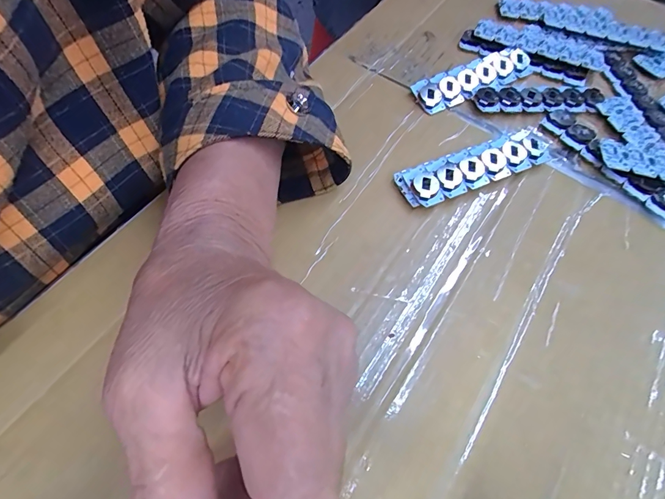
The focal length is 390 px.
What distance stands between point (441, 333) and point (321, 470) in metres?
0.138

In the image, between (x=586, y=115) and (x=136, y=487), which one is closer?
(x=136, y=487)

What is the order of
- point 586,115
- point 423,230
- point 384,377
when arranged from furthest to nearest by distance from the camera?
point 586,115, point 423,230, point 384,377

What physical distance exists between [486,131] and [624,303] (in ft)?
0.489

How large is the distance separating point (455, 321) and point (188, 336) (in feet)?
0.504

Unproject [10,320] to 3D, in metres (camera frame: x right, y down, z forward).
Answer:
(-0.176, 0.039, 0.212)

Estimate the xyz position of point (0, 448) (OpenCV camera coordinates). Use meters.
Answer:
(-0.154, 0.092, 0.180)

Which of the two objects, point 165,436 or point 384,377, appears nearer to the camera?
point 165,436

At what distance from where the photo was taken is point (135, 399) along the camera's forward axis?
0.112 meters

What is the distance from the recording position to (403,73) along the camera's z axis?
32.2cm

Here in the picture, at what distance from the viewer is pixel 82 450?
180mm

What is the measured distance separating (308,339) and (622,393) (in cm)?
20.0

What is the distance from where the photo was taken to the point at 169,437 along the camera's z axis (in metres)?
0.112

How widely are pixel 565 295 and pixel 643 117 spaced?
0.178m

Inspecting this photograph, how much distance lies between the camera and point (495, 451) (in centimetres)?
19.3

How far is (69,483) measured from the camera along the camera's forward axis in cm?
17.5

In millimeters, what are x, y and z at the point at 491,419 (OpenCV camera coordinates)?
(83, 88, 202)

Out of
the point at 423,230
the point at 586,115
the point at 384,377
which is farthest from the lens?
the point at 586,115

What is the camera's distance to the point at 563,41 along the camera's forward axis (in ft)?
1.093

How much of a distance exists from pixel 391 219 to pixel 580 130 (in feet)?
0.553

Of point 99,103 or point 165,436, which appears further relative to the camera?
point 99,103

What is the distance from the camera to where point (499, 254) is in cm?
24.2

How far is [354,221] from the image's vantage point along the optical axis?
0.250 meters
